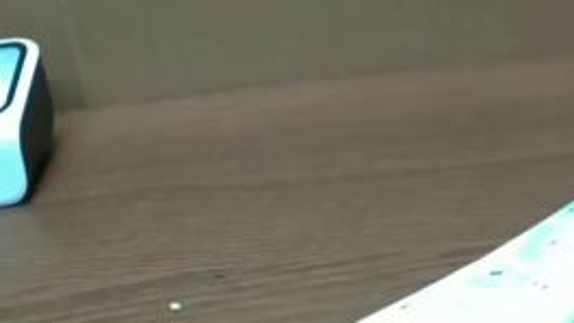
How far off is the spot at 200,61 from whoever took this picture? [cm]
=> 62.1 centimeters
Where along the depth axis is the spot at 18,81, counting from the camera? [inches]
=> 19.9 inches
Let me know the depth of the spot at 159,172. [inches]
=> 20.4 inches
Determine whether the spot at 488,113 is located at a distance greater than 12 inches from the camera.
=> Yes
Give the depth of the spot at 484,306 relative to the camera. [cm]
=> 33.1 centimeters
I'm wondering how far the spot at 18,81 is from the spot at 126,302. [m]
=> 0.211 meters
